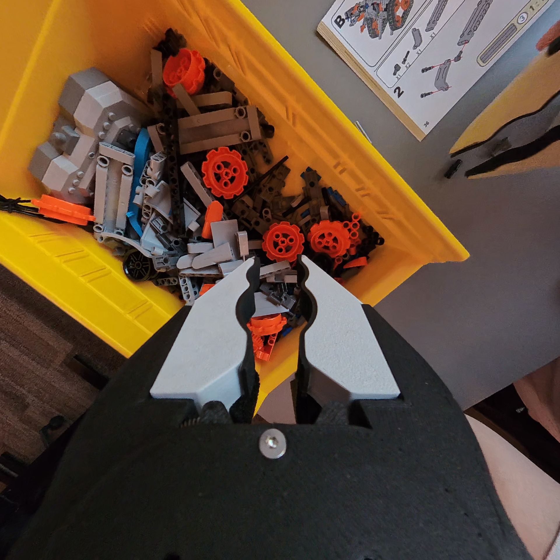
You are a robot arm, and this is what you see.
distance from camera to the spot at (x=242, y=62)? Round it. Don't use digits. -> Fifteen centimetres.
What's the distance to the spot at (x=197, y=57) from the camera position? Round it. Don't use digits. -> Nineteen centimetres.
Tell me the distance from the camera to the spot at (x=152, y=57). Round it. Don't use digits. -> Eighteen centimetres.
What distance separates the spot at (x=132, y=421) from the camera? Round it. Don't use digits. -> Six centimetres.
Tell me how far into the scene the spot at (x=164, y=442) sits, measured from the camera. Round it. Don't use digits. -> Five centimetres.
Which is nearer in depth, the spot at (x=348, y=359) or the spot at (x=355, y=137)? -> The spot at (x=348, y=359).
